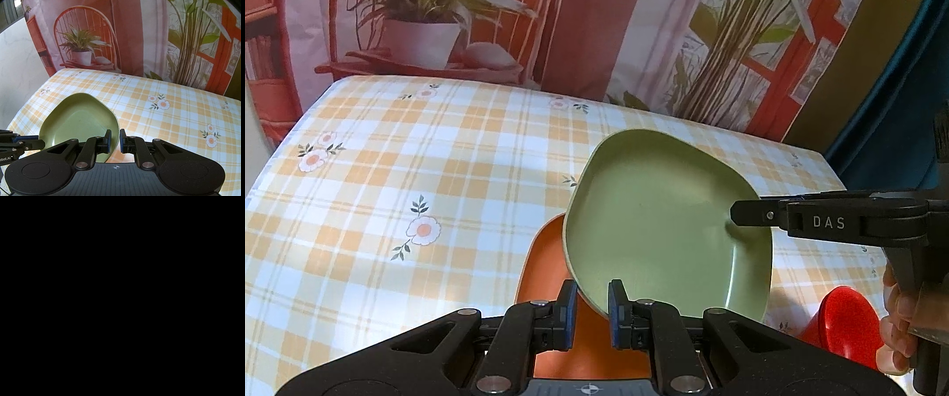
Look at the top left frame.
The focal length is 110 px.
For this image, determine the depth of the spot at pixel <188, 49>.
A) 11.9in
B) 31.0in
C) 7.3in
D) 19.2in
Answer: A) 11.9in
Work out which of the spot at pixel <173, 127> and the spot at pixel <84, 102> is closer to the camera.
A) the spot at pixel <84, 102>
B) the spot at pixel <173, 127>
Answer: A) the spot at pixel <84, 102>
I need the depth offset of the spot at pixel <80, 31> relative to the spot at pixel <94, 168>, please.
A) 15.1in
B) 32.9in
Answer: A) 15.1in
